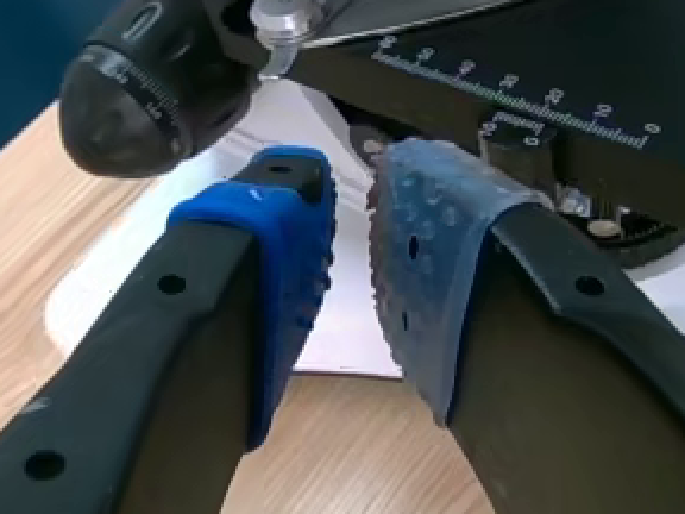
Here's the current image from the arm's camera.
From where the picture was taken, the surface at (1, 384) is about 0.392 m away.
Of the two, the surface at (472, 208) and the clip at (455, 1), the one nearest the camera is the surface at (472, 208).
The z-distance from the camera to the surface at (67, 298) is 0.353 m.
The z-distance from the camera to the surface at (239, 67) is 0.287 m.
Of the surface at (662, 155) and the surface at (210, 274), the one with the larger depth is the surface at (662, 155).
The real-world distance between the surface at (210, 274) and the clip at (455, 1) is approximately 0.129 m.
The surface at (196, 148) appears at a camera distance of 0.293 m.
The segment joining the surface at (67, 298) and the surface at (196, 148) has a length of 0.098 m.
